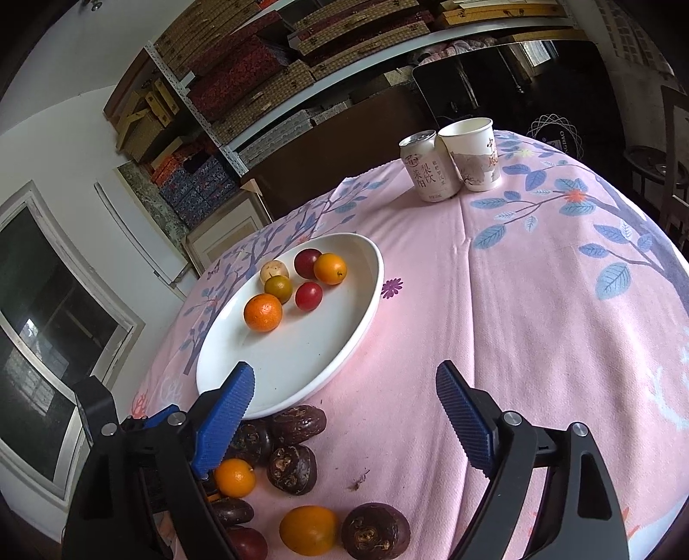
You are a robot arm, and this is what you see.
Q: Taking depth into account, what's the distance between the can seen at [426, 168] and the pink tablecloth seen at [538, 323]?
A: Approximately 237 millimeters.
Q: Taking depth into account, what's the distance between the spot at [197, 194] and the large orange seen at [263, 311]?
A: Approximately 1434 millimeters.
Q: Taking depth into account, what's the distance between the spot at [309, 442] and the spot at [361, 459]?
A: Approximately 51 millimeters.
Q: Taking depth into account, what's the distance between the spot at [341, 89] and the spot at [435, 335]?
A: Approximately 1312 millimeters.
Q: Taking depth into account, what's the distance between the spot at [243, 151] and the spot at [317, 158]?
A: Approximately 405 millimeters.
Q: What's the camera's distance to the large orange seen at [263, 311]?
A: The camera is 288 millimeters from the large orange seen at [263, 311].
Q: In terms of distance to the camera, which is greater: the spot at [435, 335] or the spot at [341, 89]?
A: The spot at [341, 89] sits farther back.
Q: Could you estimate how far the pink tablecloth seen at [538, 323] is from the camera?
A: It's roughly 149 millimeters from the lens.
